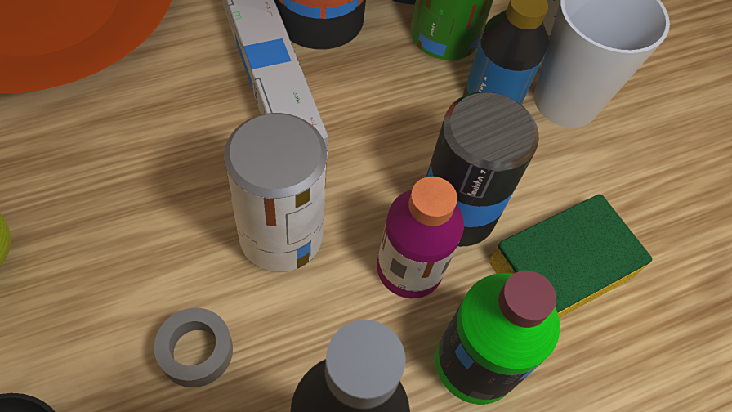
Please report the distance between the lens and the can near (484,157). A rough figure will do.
430 mm
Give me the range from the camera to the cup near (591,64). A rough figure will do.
521 mm
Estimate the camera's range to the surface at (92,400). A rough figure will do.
452 mm
